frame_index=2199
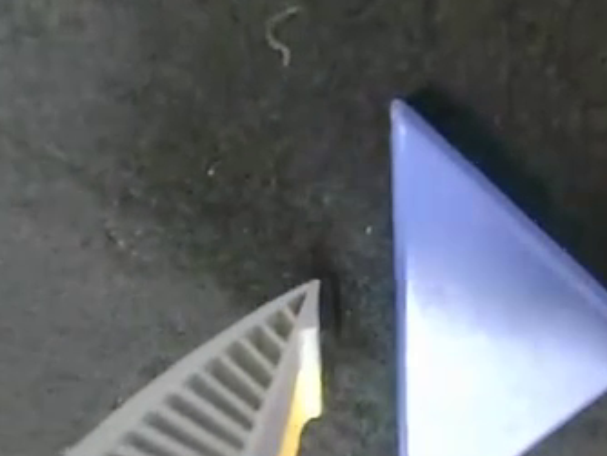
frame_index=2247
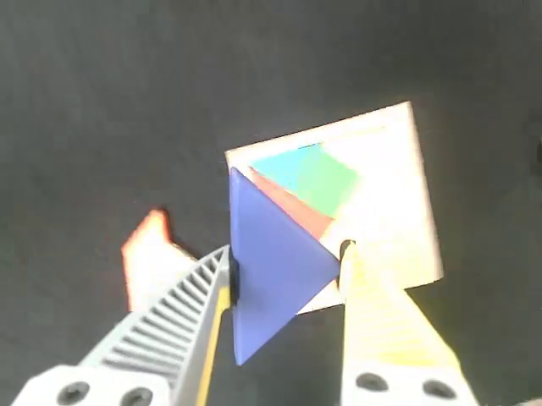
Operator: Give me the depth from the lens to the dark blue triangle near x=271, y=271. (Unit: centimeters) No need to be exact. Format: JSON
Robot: {"result_cm": 13}
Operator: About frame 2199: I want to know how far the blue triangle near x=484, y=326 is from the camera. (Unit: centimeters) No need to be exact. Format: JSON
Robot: {"result_cm": 10}
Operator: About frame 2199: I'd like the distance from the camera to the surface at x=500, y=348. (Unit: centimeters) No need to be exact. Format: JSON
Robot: {"result_cm": 11}
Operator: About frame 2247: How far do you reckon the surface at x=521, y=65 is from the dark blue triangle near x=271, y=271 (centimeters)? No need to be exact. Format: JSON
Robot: {"result_cm": 22}
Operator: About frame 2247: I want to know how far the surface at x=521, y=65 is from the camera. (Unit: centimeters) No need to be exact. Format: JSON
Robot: {"result_cm": 24}
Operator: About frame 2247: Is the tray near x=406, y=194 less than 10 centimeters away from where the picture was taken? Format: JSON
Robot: {"result": false}
